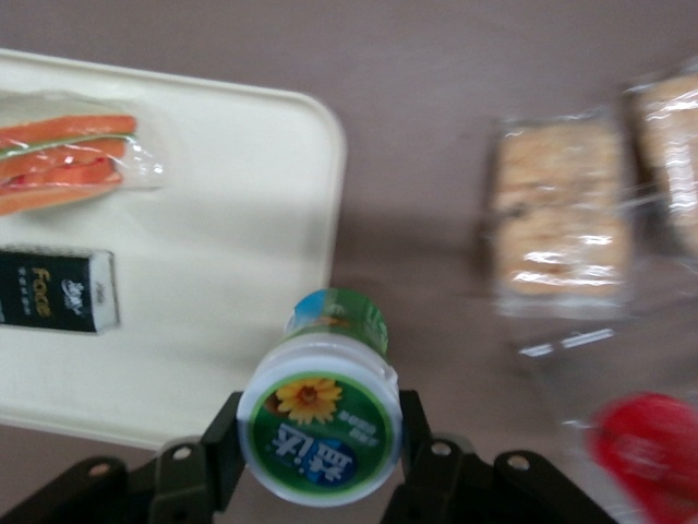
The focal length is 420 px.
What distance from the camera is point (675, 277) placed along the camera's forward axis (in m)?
0.271

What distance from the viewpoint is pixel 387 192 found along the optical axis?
271 millimetres

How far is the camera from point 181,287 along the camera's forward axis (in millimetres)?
295

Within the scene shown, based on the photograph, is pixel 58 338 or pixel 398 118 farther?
pixel 58 338

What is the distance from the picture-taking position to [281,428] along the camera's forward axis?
130mm

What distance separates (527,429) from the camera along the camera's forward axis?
0.306m

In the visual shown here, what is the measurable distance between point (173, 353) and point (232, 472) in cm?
20.7

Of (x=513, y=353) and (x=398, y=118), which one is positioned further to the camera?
(x=513, y=353)

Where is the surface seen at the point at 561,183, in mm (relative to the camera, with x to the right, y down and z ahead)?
(113, -43, 227)

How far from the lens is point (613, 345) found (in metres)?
0.286

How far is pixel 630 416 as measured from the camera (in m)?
0.188

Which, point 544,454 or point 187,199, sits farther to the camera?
point 544,454

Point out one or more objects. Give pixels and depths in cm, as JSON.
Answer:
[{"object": "sandwich", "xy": [65, 163], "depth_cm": 23.9}, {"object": "red-lidded bottle", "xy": [640, 448], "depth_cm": 17.6}, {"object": "black packet", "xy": [53, 290], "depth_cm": 27.0}, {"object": "green gum", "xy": [319, 427], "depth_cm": 13.0}, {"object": "tray", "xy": [218, 218], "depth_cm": 28.1}]

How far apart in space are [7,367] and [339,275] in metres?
0.268

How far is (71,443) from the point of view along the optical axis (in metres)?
0.333

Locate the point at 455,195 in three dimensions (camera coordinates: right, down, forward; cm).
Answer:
(6.5, -4.3, 26.8)

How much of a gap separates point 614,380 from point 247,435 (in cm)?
27.2

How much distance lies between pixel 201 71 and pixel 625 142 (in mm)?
262
